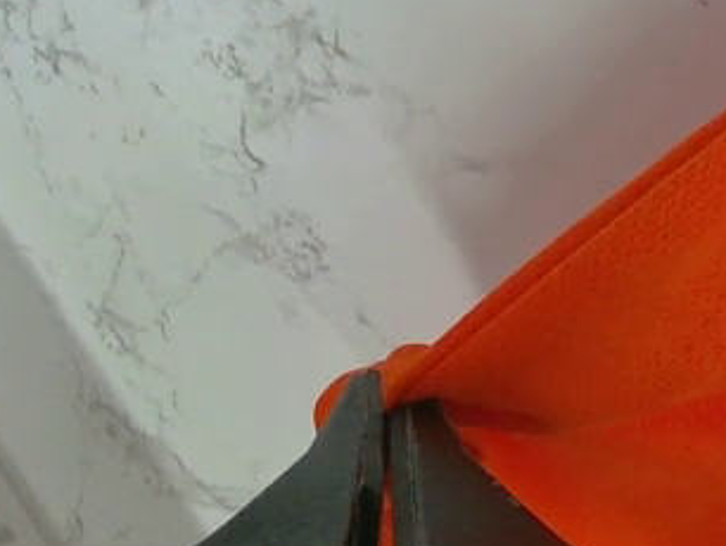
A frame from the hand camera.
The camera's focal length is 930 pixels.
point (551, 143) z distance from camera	8.0 in.
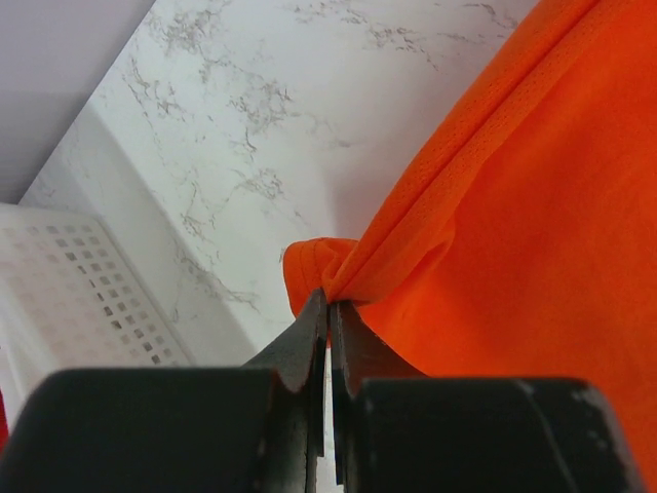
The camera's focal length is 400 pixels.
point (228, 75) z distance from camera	9.3 in.
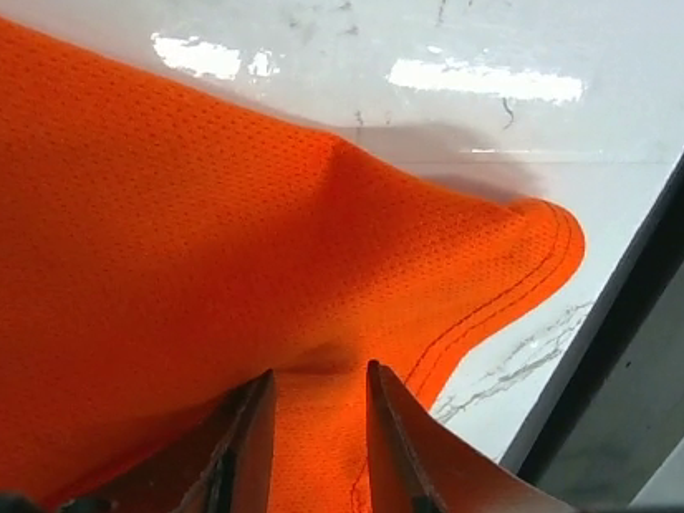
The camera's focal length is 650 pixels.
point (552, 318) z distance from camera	8.1 in.
